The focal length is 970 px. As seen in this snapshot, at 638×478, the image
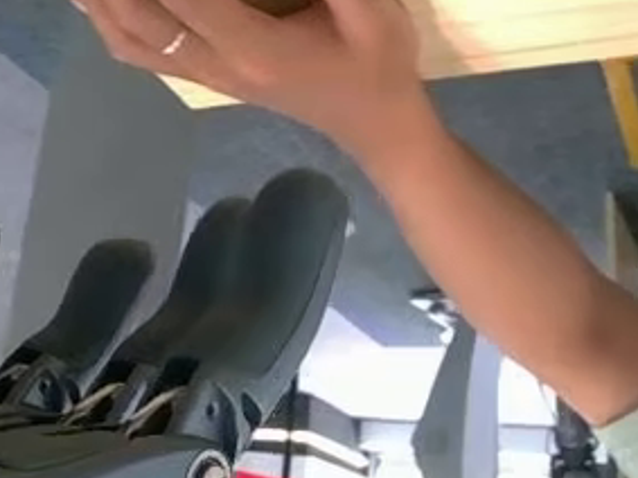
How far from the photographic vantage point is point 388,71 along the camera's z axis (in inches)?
18.40

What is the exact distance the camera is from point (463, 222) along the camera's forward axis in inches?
19.83

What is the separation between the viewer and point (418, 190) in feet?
1.62

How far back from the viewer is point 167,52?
1.435 ft

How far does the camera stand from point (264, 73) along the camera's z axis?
0.44 meters

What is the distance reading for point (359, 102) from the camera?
46.9 centimetres
